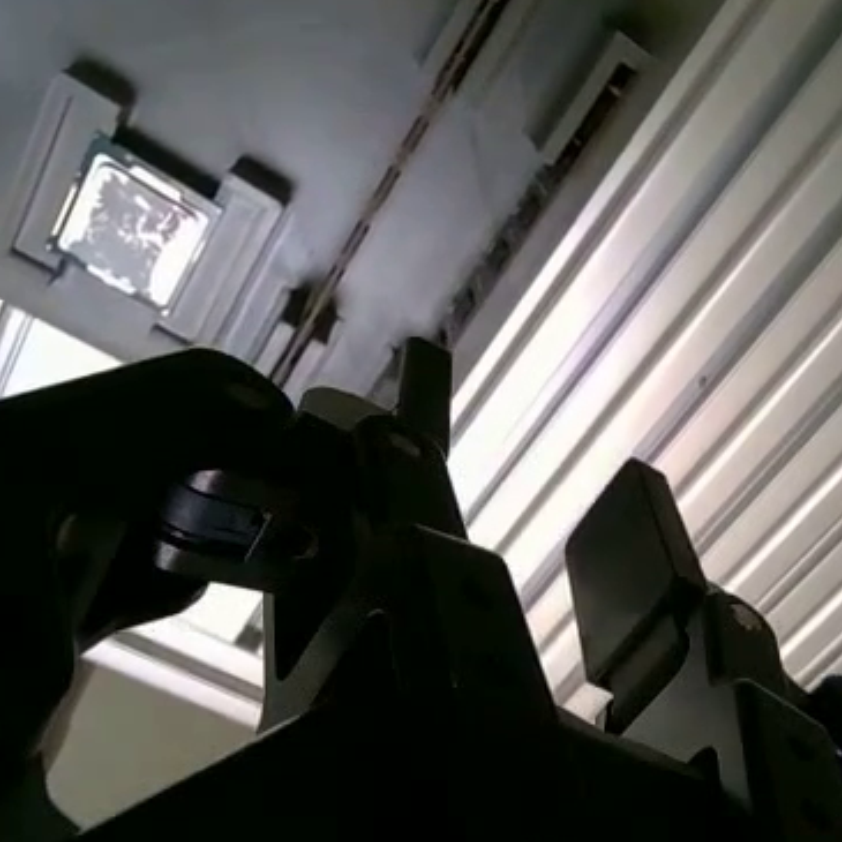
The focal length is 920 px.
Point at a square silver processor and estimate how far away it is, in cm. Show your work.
Pixel: (132, 229)
Endpoints: (69, 194), (197, 257)
Apparent span = sqrt((197 - 69)^2 + (257 - 194)^2) = 143 px
True span ≈ 3.7 cm
Distance from the camera = focal length * true span / apparent span = 920 * 3.7 / 143 = 23.8 cm
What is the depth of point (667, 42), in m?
0.242
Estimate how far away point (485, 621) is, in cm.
8.7
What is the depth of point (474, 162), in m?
0.254
